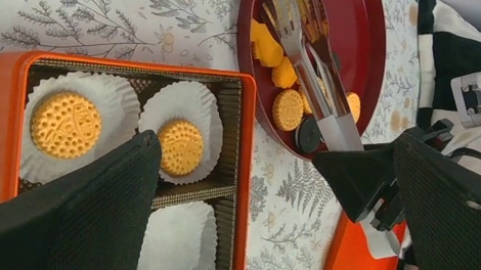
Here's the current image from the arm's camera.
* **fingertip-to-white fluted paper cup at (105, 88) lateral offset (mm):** 134 to the left
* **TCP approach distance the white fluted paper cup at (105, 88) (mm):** 130
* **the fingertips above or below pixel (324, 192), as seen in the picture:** above
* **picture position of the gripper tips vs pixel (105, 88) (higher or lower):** lower
